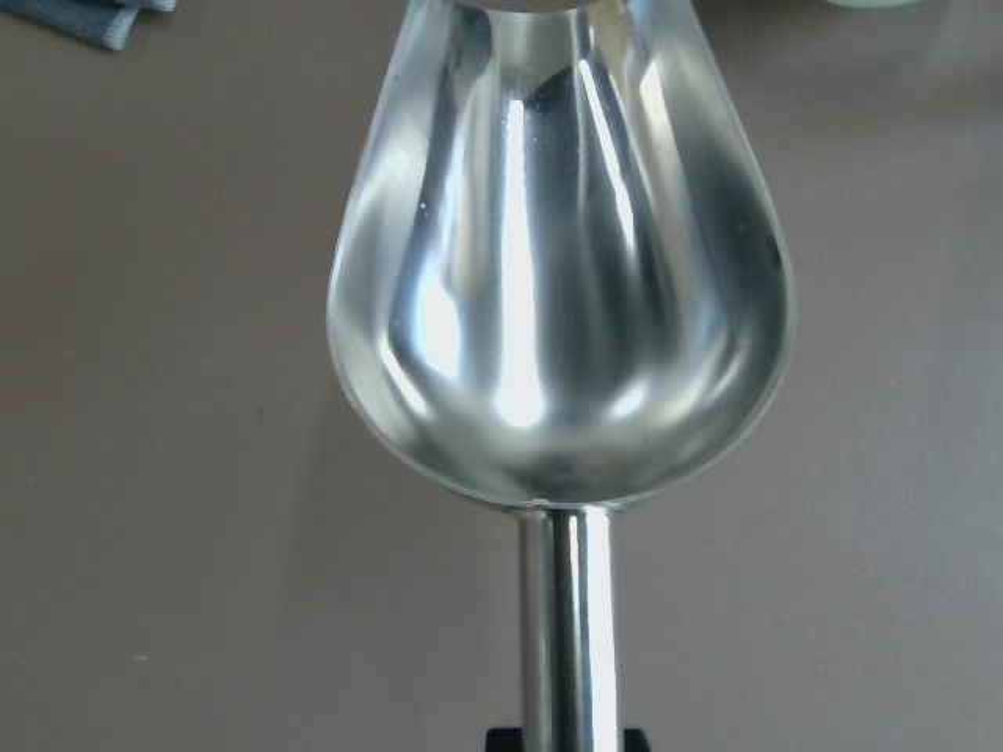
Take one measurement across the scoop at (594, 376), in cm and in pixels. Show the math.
Physical size ≈ 9.6 cm
Edge pixels: (340, 376), (779, 376)
Apparent size = 779 − 340 = 439 px
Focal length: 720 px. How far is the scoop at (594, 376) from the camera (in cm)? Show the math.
Distance = focal length × physical size / apparent size = 720 × 9.6 / 439 = 15.7 cm
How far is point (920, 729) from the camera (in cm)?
34.7
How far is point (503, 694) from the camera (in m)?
0.344
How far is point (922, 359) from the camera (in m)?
0.344
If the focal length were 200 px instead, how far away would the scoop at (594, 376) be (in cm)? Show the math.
Distance = focal length × physical size / apparent size = 200 × 9.6 / 439 = 4.4 cm
